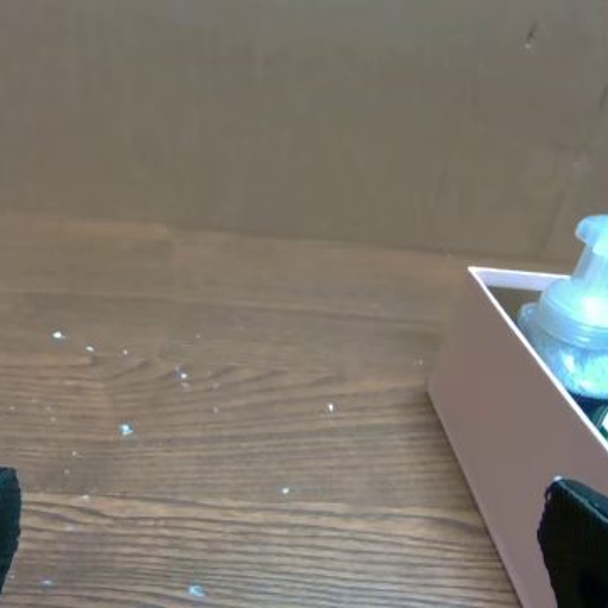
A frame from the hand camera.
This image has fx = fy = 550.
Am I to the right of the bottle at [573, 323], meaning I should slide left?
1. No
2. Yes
1. No
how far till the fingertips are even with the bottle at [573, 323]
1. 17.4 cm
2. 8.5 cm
1. 17.4 cm
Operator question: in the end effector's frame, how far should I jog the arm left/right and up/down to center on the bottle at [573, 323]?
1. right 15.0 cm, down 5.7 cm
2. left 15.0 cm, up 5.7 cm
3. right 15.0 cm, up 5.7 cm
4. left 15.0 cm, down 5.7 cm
1. right 15.0 cm, down 5.7 cm
